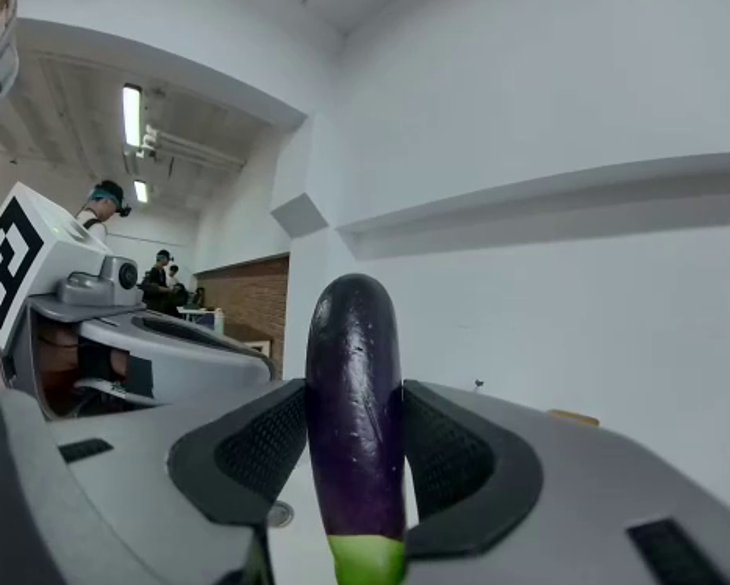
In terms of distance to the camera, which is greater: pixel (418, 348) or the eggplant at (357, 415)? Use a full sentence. Between pixel (418, 348) and the eggplant at (357, 415), the more distant from the lens is pixel (418, 348).
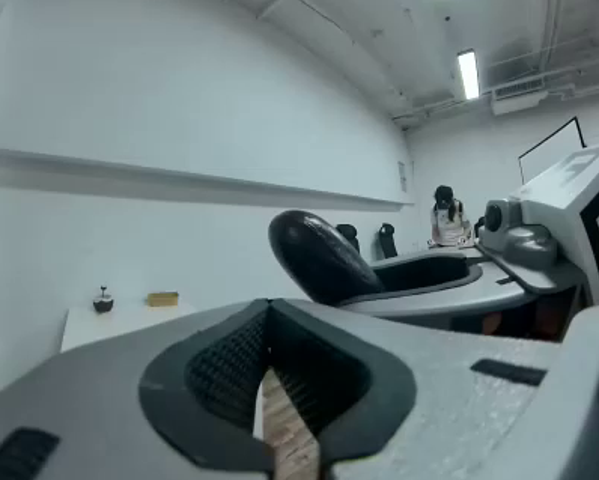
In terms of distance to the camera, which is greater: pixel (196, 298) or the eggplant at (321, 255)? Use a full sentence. Between pixel (196, 298) and the eggplant at (321, 255), the more distant from the lens is pixel (196, 298).
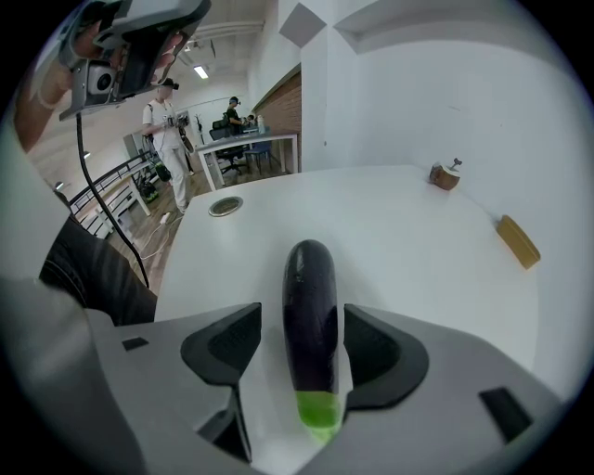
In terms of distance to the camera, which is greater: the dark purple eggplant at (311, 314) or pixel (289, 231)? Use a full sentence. Between the dark purple eggplant at (311, 314) and pixel (289, 231), the more distant from the lens is pixel (289, 231).
